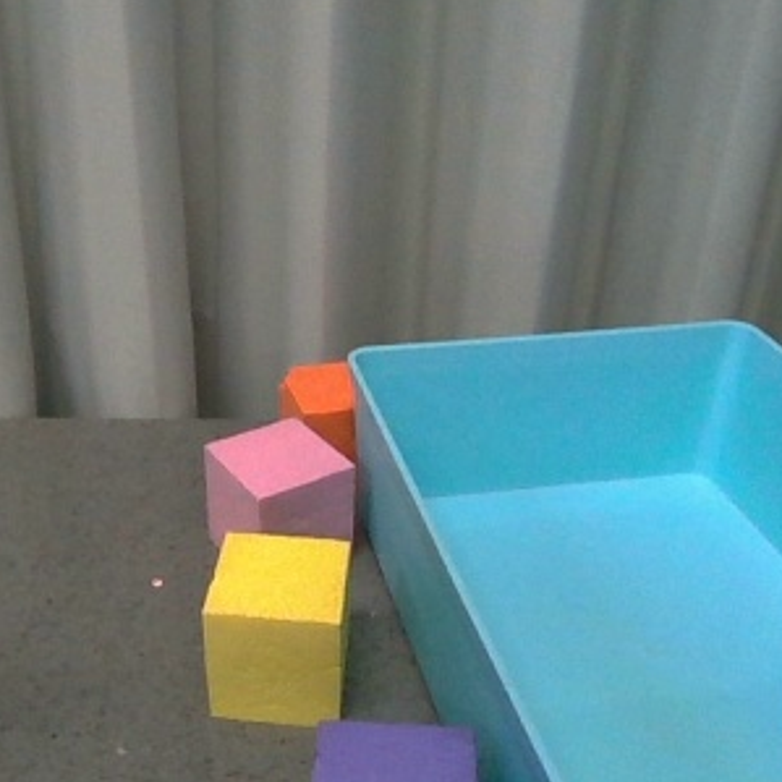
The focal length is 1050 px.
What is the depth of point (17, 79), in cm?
61.9
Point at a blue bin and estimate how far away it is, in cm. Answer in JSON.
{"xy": [631, 521], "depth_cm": 58.6}
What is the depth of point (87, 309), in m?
0.679
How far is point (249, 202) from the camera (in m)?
0.671
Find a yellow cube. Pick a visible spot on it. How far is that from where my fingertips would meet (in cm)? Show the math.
Where the fingertips would meet: at (352, 676), depth ≈ 10.0 cm
Yellow cube: at (278, 597), depth ≈ 43.1 cm
Ahead = object depth - fingertip depth = 43.1 - 10.0 = 33.1 cm
Right of the fingertips ≈ -0.5 cm
Down from the fingertips ≈ 4.2 cm
Distance = √(ahead² + right² + down²) = √(33.1² + (-0.5)² + 4.2²) = 33.4 cm
